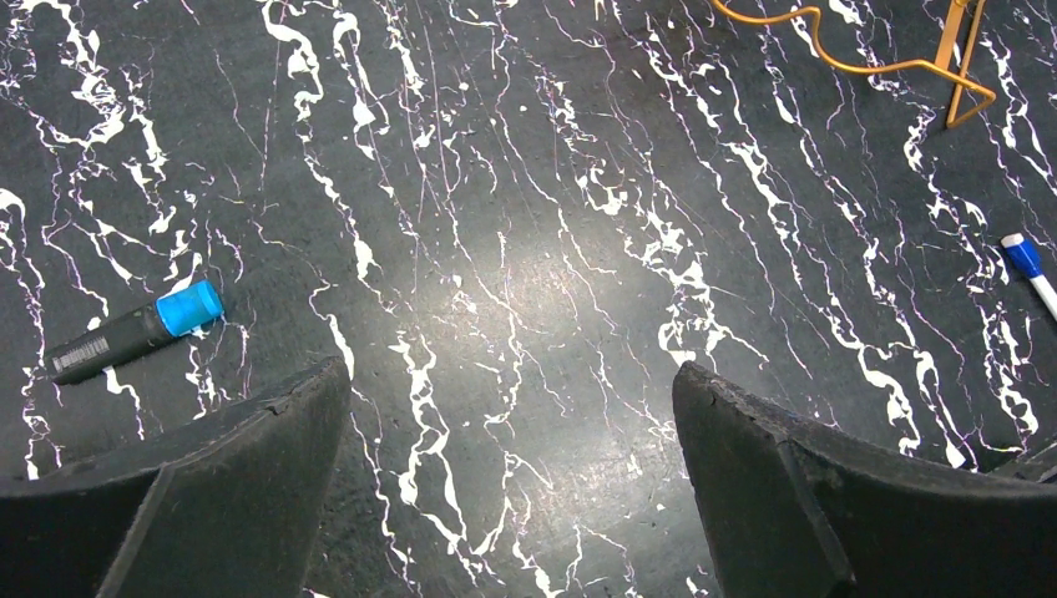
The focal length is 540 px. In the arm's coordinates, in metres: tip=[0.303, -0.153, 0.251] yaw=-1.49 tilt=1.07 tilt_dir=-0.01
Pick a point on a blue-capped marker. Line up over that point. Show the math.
Blue-capped marker: pixel (137, 335)
Going straight down, the gripper lands at: (460, 391)
Gap right in the picture ≈ -0.206 m
Gap up in the picture ≈ 0.033 m
Picture right, in the arm's axes = (cos(yaw), sin(yaw)) = (cos(-1.49), sin(-1.49)) = (0.081, -0.997)
Picture up, in the arm's axes = (-sin(yaw), cos(yaw)) = (0.997, 0.081)
Move = gap right · picture right + gap up · picture up = -0.206 · (0.081, -0.997) + 0.033 · (0.997, 0.081) = (0.016, 0.208) m
Target = tip + move = (0.303, -0.153) + (0.016, 0.208) = (0.319, 0.055) m
Length of the move = √(0.016² + 0.208²) = 0.209 m
Lined up to begin with (within 0.02 m)? 0.209 ≥ 0.02, so no
